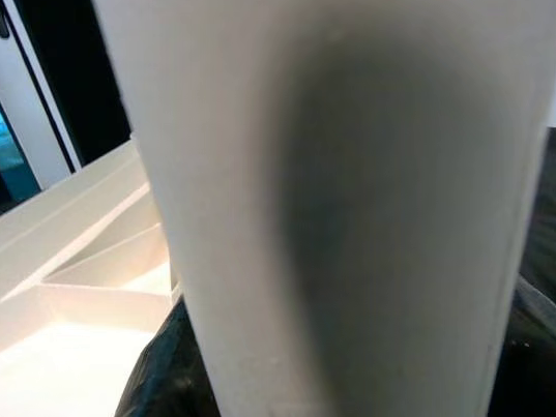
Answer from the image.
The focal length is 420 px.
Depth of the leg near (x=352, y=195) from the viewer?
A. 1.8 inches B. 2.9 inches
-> A
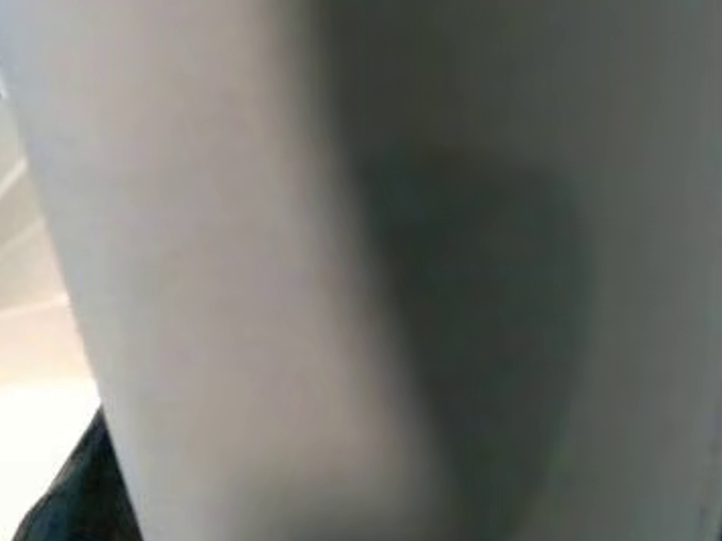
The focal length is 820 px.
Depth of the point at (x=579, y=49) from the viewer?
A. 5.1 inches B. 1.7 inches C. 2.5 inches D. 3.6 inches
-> B
